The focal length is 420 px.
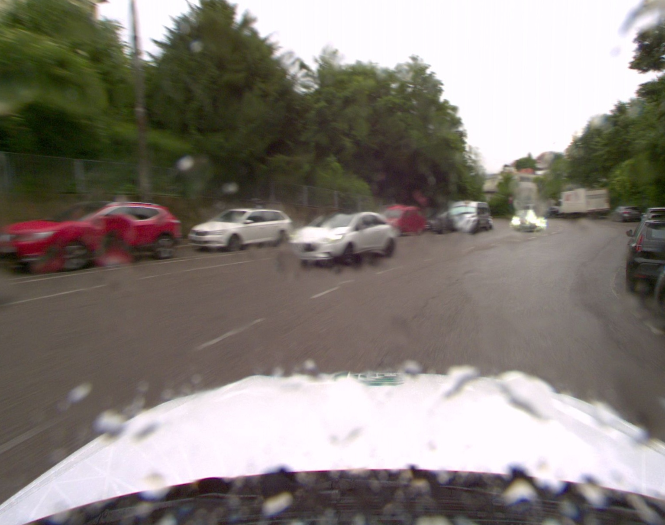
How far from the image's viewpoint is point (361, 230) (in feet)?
39.3

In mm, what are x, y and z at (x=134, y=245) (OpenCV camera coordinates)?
(-5168, -483, 11507)

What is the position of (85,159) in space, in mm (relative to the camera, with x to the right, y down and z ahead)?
(-9325, -3928, 16319)

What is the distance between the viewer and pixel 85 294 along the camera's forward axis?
24.9ft

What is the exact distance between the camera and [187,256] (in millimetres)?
13022

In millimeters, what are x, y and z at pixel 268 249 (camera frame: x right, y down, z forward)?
(-2207, -481, 15085)

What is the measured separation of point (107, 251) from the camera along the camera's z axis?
426 inches

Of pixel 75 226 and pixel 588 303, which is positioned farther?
pixel 75 226

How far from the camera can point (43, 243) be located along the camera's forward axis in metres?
9.61

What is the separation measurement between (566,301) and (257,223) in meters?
11.1

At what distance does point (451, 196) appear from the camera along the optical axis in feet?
129

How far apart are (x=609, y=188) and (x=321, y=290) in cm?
4789

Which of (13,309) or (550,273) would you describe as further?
(550,273)

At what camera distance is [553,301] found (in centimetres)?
699

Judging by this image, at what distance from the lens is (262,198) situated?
74.5 ft

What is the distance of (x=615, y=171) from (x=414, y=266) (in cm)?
4924

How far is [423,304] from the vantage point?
22.4ft

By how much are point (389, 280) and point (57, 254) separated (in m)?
7.39

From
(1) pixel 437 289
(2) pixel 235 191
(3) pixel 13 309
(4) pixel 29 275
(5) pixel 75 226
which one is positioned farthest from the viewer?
(2) pixel 235 191

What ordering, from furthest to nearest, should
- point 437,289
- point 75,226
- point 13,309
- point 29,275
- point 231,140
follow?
point 231,140, point 75,226, point 29,275, point 437,289, point 13,309

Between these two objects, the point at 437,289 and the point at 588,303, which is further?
the point at 437,289

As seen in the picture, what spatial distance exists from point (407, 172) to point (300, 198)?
12101mm

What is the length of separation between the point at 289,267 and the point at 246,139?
920 cm
